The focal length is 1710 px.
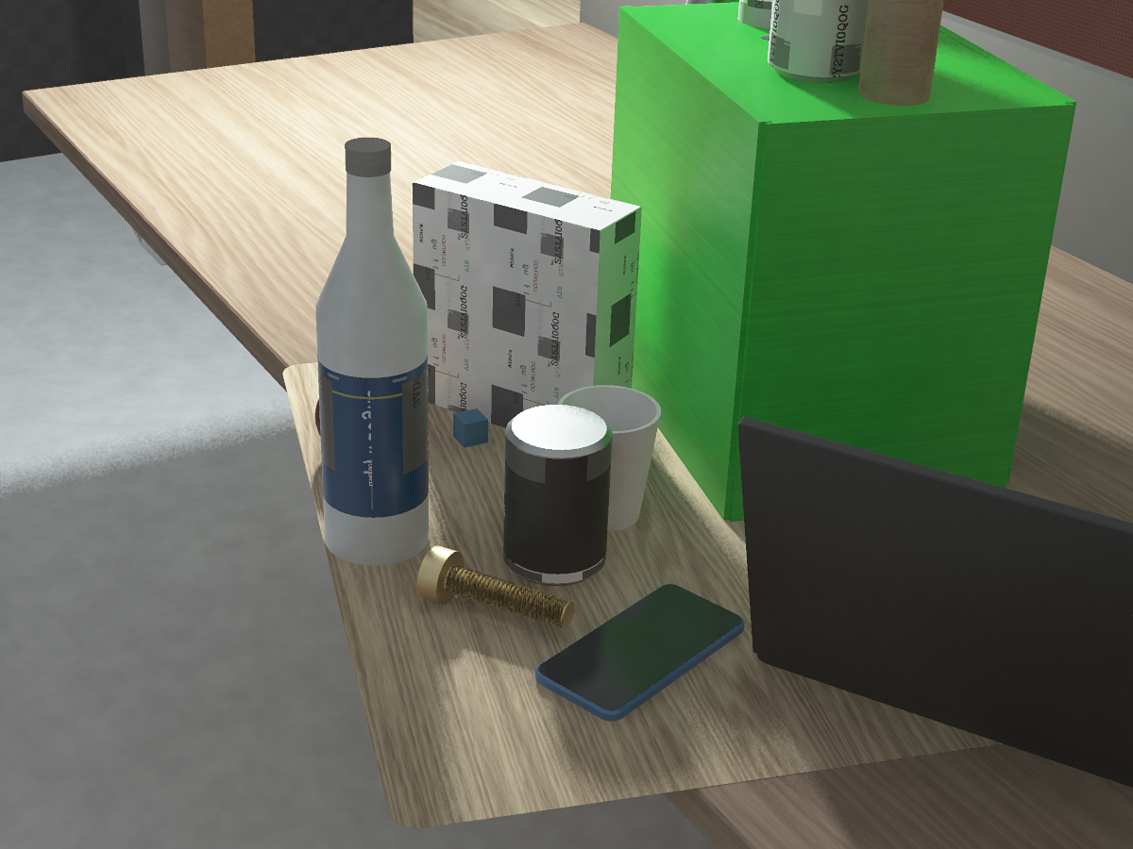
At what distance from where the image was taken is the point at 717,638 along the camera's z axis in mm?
1145

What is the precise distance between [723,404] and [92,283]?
2.631 metres

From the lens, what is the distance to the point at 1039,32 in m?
3.959

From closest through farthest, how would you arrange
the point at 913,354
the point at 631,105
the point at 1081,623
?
the point at 1081,623, the point at 913,354, the point at 631,105

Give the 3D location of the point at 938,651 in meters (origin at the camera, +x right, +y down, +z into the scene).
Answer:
(0.226, 0.138, 1.038)

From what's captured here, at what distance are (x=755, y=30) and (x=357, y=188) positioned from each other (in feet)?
1.322

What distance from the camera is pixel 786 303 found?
47.89 inches

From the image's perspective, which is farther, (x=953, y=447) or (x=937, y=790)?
(x=953, y=447)

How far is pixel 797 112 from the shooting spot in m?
1.170

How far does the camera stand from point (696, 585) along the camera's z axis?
1.215 meters

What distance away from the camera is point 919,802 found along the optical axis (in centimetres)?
101.8

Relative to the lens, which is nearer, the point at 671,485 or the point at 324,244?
the point at 671,485

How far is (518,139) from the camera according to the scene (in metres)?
2.061

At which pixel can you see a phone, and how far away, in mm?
(639,652), 1128 mm

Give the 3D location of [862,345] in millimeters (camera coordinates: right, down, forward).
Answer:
(216, -58, 1252)

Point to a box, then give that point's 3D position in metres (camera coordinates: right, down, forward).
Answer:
[522, 290], at (-0.034, -0.106, 1.345)

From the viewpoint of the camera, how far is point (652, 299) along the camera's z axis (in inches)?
55.11

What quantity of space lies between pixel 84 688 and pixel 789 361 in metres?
1.492

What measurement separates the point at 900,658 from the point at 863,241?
312 millimetres
